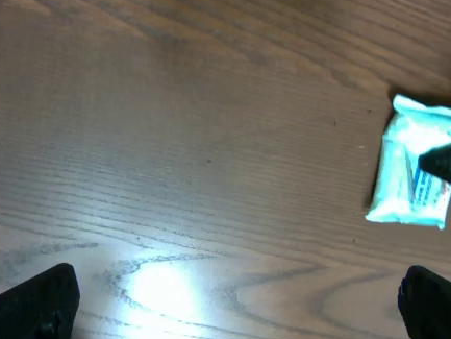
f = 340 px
Moving straight along its axis, the tool tip reaches the level of the teal wipes pack after 0.22 m.
The lateral shift required before the jaws line up with the teal wipes pack is 0.18 m to the right.
